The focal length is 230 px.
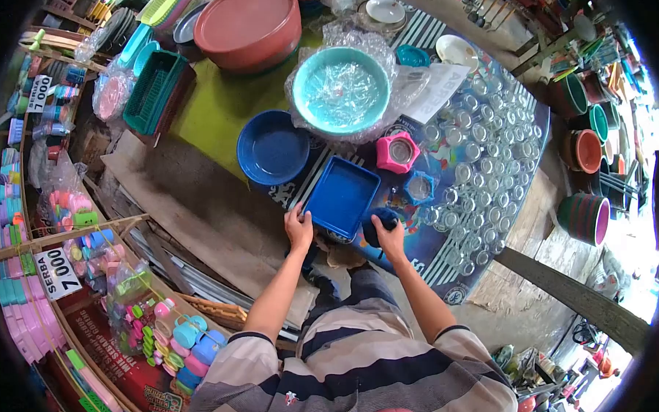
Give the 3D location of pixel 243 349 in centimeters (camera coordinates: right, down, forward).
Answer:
(-14.5, 24.6, 30.7)

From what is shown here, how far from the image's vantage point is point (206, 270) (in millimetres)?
1288

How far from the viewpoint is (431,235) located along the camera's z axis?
0.800 m

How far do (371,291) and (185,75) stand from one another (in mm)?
1163

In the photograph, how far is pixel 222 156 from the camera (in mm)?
833

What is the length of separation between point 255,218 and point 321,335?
3.712 ft

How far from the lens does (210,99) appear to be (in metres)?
0.828

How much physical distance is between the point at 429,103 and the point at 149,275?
55.53 inches

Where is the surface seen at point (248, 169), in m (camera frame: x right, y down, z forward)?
(-0.284, -0.130, 0.756)

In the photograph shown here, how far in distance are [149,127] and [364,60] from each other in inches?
35.60

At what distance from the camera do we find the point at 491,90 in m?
0.627

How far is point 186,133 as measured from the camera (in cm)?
83.3

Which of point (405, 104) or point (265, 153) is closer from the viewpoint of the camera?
point (405, 104)

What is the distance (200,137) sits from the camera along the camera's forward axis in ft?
2.724

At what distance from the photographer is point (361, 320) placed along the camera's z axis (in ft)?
1.689

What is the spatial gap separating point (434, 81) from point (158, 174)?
6.335 feet

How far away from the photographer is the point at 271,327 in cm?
40.3

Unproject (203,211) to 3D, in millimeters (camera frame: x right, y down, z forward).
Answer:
(-940, 46, 1498)

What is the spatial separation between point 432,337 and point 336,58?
2.701ft

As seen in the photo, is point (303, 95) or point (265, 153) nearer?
point (303, 95)

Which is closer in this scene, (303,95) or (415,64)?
(303,95)
